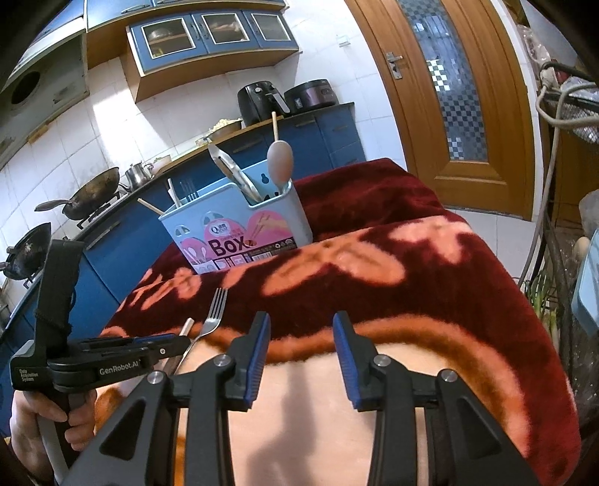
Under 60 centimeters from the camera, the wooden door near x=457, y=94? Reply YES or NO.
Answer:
NO.
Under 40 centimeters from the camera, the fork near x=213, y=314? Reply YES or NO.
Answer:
YES.
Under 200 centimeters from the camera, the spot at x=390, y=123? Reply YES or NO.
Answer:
YES.
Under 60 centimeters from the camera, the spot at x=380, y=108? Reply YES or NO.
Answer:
NO.
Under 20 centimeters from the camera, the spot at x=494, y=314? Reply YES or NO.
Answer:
YES.
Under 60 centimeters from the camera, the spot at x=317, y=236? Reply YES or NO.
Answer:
YES.
